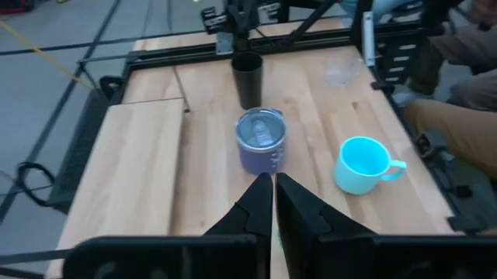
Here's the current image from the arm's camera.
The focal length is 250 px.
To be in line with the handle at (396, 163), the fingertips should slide 250 mm to the right.
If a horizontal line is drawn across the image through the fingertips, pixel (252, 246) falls below it.
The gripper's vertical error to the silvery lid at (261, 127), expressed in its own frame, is 85 mm down.
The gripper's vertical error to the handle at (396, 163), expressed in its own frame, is 134 mm down.
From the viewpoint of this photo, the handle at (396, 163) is 447 mm away.
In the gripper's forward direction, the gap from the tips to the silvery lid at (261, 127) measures 375 mm.
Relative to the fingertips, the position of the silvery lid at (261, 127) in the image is higher.
